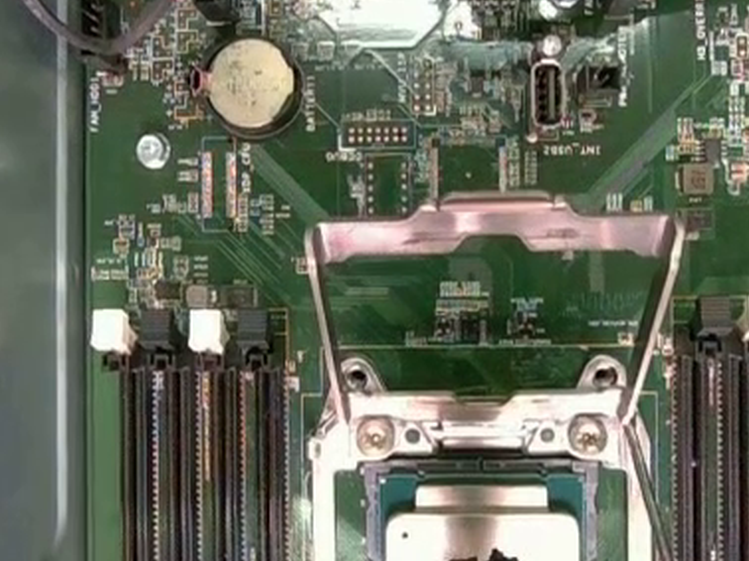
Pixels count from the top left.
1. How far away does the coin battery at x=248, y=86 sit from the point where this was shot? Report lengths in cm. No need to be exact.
approx. 17 cm
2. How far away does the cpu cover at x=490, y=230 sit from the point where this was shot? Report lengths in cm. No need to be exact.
approx. 13 cm
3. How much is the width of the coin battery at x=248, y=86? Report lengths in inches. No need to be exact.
approx. 1 in
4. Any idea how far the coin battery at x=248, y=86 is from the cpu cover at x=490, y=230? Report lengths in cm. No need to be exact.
approx. 8 cm
